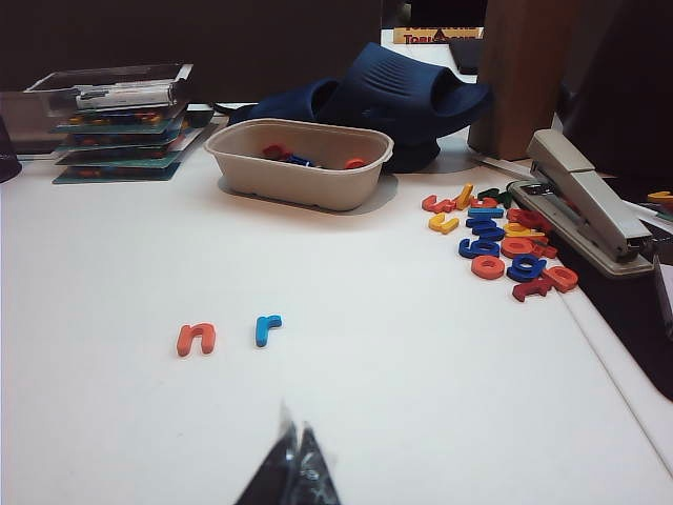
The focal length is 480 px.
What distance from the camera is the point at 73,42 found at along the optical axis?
64.6cm

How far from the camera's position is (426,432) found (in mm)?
254

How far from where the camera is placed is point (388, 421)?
260 millimetres

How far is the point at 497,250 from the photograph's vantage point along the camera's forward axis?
1.279 ft

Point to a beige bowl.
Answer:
(300, 160)

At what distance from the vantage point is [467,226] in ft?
1.416

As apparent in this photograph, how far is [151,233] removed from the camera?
1.422 feet

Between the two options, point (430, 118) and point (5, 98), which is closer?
point (430, 118)

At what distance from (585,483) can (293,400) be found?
152mm

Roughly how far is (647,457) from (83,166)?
0.571 meters

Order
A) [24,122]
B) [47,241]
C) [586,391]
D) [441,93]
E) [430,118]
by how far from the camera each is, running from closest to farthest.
[586,391] → [47,241] → [430,118] → [441,93] → [24,122]

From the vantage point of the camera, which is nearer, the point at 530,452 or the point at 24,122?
the point at 530,452

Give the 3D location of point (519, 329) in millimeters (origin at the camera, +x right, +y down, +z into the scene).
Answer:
(118, 52, 318)

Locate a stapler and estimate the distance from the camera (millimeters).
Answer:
[584,210], 385 millimeters

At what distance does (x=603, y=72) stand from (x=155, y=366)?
511 millimetres

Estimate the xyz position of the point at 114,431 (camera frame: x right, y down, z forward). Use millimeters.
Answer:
(-123, 97, 258)

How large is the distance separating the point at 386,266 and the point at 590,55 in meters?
0.361

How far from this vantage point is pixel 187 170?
0.549m

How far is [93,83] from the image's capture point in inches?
23.76
